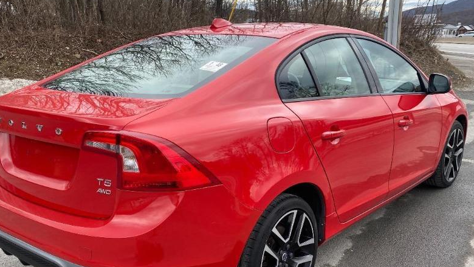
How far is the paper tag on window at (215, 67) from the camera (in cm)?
264.5
